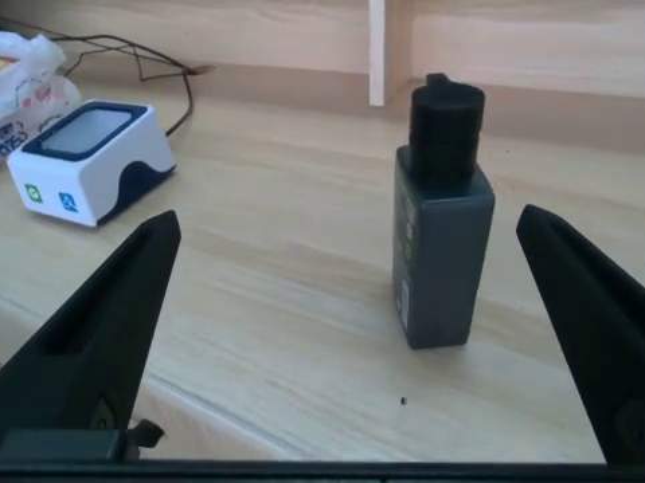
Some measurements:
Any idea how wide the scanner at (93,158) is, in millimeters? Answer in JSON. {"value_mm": 147}
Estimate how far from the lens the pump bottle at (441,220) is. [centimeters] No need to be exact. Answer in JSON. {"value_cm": 20}
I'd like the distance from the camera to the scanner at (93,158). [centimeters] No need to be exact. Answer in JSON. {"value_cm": 37}
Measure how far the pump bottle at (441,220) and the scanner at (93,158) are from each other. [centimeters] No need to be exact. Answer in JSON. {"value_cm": 30}
